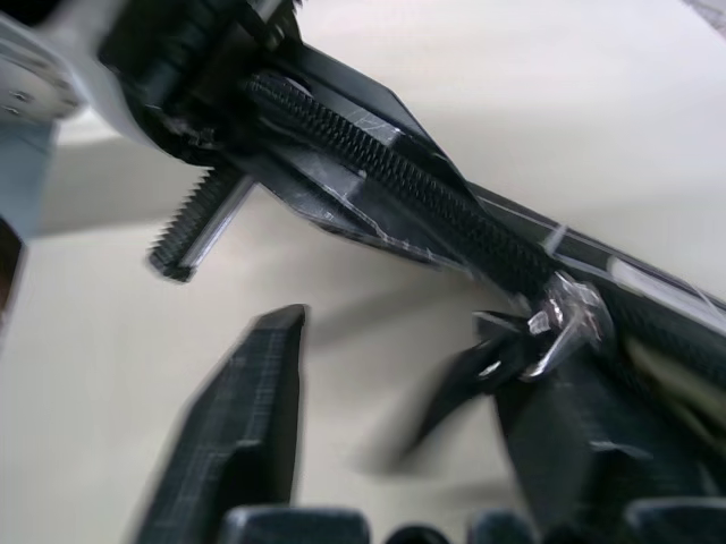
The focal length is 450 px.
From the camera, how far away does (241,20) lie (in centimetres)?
10.1

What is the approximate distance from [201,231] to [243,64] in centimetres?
4.2

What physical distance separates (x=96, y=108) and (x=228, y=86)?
34 millimetres

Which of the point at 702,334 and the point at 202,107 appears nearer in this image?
the point at 702,334

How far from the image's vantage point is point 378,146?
0.303ft

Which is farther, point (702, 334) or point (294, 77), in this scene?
point (294, 77)

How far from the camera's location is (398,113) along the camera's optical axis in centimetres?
10.0

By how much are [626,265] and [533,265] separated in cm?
2.1

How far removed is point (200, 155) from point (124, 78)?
26mm

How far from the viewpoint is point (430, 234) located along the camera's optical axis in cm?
8.8

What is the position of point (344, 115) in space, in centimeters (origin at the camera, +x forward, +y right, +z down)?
(10.2, -0.3, -3.6)

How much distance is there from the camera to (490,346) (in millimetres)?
79

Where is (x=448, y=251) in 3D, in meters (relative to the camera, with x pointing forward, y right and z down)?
(0.088, 0.018, -0.004)

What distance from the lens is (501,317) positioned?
81 millimetres

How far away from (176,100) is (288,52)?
30 millimetres

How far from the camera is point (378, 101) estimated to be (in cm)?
10.2

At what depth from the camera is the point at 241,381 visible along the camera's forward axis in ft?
0.220

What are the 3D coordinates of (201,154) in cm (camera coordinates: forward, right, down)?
(11.6, -4.1, -3.1)

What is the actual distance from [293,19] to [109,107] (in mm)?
49

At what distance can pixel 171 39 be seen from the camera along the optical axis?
0.096 m

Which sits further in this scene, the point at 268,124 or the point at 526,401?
the point at 268,124
